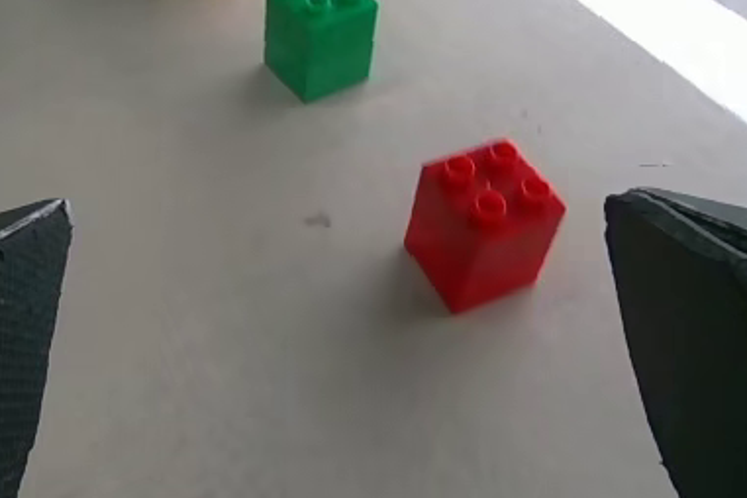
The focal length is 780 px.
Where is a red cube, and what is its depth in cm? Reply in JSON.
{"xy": [485, 222], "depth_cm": 20.5}
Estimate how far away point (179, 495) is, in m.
0.19
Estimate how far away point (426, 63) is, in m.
0.31
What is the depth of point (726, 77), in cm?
30.4
